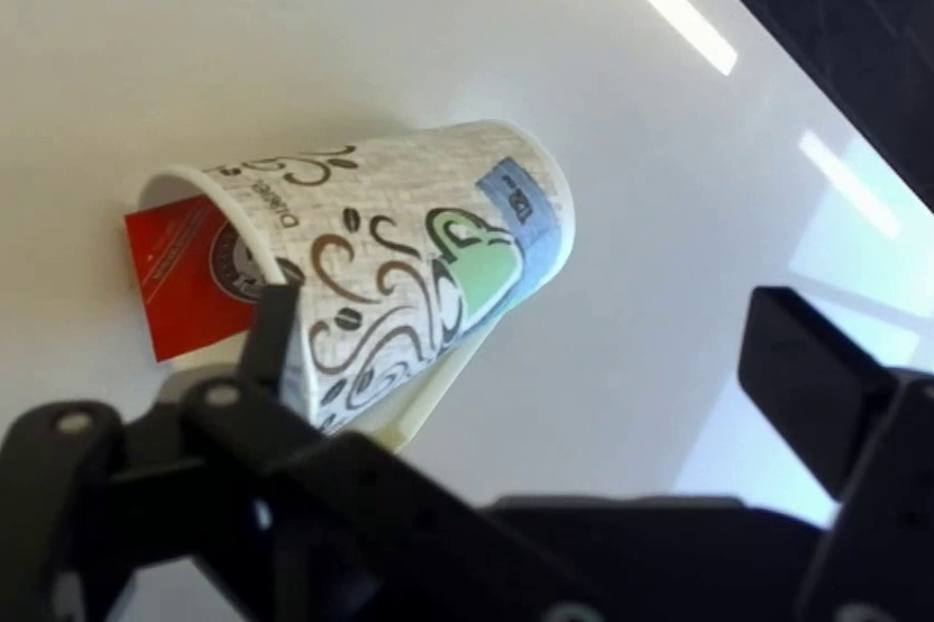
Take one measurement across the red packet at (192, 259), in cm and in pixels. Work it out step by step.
Actual span ~ 4.7 cm
Opposite edges: (176, 202), (215, 342)
Span in the image = sqrt((215 - 176)**2 + (342 - 202)**2) = 145 px
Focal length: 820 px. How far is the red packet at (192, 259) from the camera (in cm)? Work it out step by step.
Depth = focal length * actual span / span in the image = 820 * 4.7 / 145 = 26.6 cm
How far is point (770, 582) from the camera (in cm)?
8.3
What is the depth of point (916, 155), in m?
2.059
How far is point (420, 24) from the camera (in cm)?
28.0
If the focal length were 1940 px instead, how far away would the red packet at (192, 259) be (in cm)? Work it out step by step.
Depth = focal length * actual span / span in the image = 1940 * 4.7 / 145 = 62.9 cm
